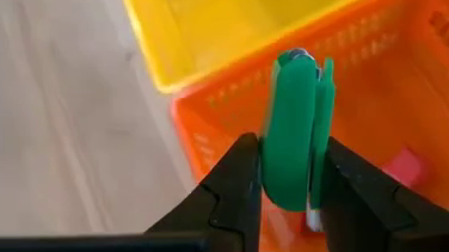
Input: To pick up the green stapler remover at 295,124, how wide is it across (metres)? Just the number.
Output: 0.015
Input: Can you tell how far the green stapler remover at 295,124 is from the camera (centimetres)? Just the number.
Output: 8.9
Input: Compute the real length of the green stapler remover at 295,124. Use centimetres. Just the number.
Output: 3.7
